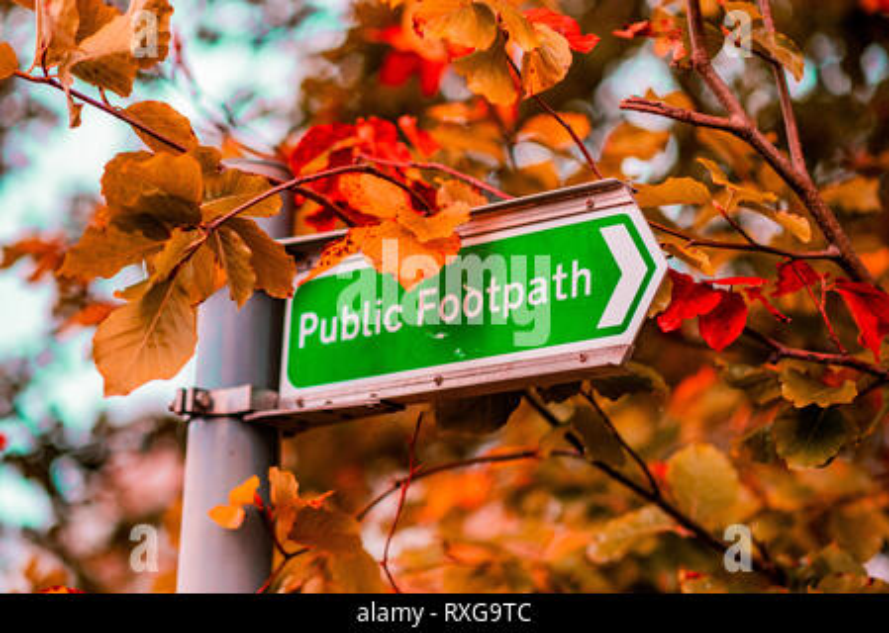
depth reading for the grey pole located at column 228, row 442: 117.6 cm
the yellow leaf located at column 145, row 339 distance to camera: 96.0 cm
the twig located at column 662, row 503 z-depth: 137.6 cm
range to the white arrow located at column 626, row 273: 102.3 cm
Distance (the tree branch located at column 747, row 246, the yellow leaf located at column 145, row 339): 49.1 cm
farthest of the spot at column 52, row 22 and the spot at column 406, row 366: the spot at column 406, row 366
